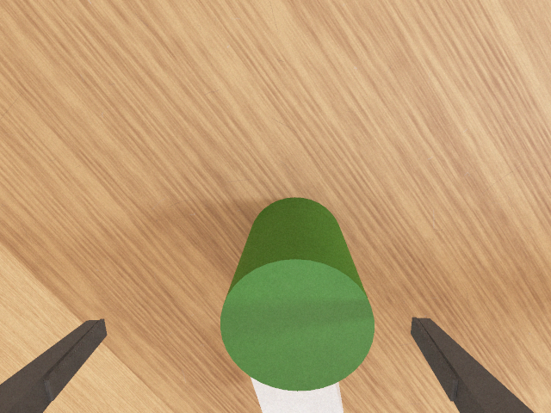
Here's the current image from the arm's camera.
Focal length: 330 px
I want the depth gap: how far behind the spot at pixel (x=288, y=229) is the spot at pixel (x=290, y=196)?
Approximately 5.1 centimetres.
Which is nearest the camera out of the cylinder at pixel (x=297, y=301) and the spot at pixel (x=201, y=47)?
Going with the cylinder at pixel (x=297, y=301).
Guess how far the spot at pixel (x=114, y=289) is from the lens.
Estimated at 21.5 centimetres.
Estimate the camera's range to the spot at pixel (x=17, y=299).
Maybe 134.2 centimetres.
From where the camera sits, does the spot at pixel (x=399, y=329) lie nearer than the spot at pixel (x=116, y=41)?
no
